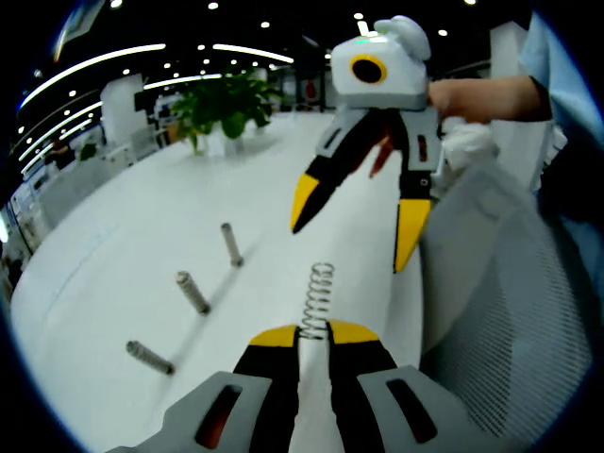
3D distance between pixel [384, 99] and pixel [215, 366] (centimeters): 27
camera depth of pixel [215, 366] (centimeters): 14
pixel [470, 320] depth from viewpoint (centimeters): 14
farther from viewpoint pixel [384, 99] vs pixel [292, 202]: pixel [292, 202]
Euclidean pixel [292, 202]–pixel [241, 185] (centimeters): 14
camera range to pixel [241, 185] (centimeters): 40
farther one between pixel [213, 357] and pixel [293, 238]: pixel [293, 238]
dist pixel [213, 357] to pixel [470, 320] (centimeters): 25
